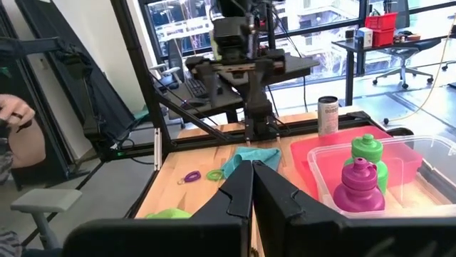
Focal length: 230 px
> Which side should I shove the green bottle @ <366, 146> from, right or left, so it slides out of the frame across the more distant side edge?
right
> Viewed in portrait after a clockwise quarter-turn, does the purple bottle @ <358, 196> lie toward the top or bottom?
bottom
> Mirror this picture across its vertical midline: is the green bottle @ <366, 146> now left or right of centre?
left
